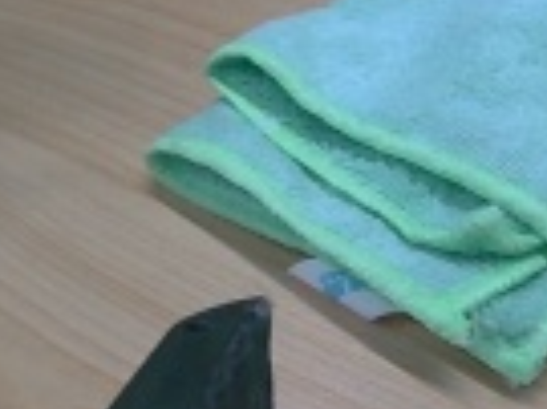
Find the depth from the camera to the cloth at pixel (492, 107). Its depth is about 20.8 cm.
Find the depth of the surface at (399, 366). Its depth is about 18.1 cm.
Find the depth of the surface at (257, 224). Its depth is about 22.2 cm.
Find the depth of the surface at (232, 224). Its depth is about 23.2 cm.
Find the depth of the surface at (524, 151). Its depth is about 19.6 cm.
